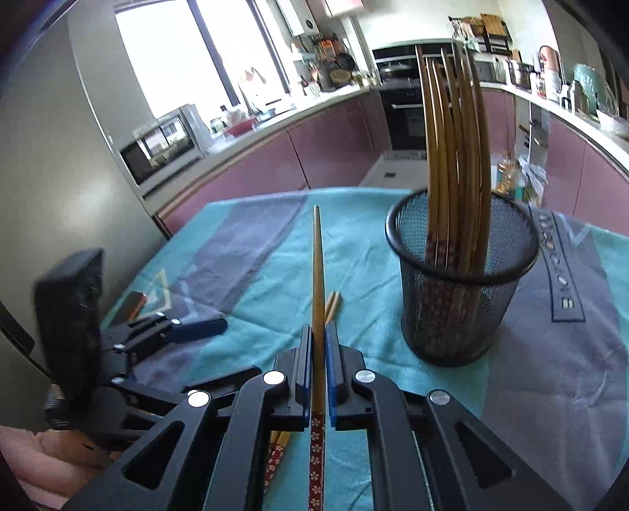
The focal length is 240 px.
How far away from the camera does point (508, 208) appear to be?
109mm

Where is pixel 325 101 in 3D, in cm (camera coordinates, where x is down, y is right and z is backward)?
(-105.2, 5.9, -122.1)

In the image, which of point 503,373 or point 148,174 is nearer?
point 503,373

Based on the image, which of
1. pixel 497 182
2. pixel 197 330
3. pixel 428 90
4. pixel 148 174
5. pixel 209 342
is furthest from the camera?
pixel 497 182

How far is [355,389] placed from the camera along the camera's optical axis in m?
0.07

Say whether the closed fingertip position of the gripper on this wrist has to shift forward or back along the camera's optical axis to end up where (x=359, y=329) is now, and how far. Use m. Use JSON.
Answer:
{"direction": "forward", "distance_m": 0.065}

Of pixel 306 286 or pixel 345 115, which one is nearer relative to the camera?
pixel 306 286

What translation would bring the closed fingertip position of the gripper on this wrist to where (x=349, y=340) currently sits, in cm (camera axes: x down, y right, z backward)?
(1.9, 2.6, -6.1)

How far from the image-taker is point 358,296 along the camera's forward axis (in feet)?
0.72

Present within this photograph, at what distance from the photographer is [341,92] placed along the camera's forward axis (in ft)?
5.25

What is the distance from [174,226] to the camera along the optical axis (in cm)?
64.2

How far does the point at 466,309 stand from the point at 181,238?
508 mm

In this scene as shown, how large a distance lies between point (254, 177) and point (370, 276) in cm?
81.5

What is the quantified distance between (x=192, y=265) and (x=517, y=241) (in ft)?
1.34

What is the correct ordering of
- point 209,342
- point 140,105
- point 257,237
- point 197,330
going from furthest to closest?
point 140,105 → point 257,237 → point 209,342 → point 197,330

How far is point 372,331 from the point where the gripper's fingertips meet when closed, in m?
0.08

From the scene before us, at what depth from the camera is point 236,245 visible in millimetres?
351

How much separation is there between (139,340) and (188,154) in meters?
0.88

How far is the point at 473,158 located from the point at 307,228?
0.771 feet

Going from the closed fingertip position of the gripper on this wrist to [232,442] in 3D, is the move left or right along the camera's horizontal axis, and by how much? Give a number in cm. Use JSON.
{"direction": "left", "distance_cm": 2.3}

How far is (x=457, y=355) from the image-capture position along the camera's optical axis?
0.449ft

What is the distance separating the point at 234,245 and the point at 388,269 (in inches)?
9.27

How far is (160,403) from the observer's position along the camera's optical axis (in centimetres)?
9.7

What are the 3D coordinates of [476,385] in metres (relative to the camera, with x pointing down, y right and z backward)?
(0.079, 0.112, -0.127)

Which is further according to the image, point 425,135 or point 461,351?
point 425,135

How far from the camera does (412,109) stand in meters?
1.67

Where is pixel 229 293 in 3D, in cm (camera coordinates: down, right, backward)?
(2.6, -10.4, -27.8)
